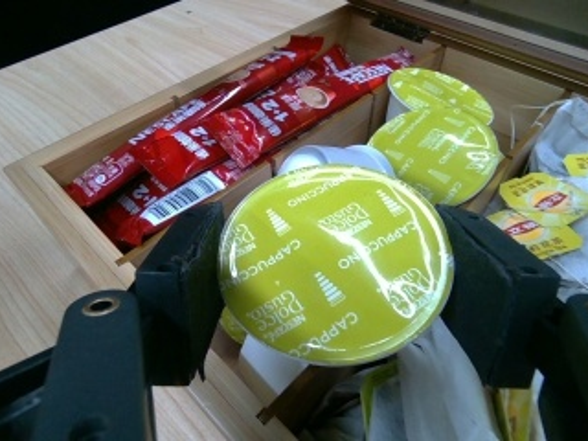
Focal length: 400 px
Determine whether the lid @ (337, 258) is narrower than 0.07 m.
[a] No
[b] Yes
b
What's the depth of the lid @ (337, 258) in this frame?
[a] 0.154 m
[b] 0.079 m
b
